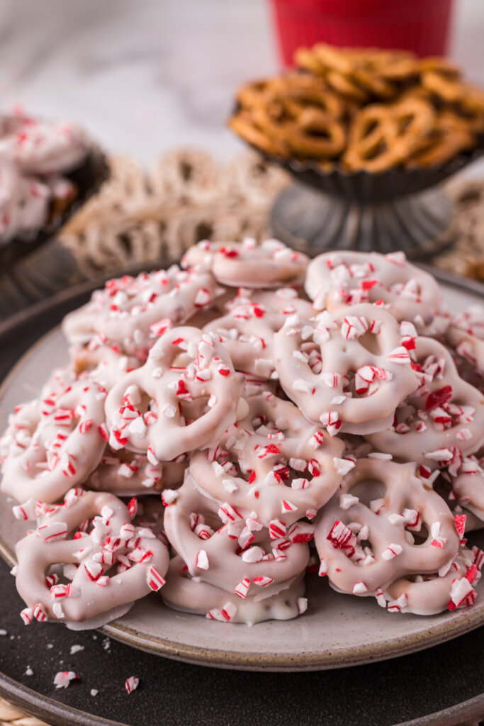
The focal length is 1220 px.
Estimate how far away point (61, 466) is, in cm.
35.2
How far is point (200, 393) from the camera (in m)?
0.345
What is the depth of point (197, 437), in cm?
33.6
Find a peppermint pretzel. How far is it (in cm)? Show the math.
Location: (141, 308)
Edge pixels: (64, 333), (215, 282)
Size in pixels = √((215 - 64)² + (333 - 282)²) = 159 px
True size ≈ 5.0 cm
Distance = focal length · true size / size in pixels = 1220 · 5.0 / 159 = 38.4 cm
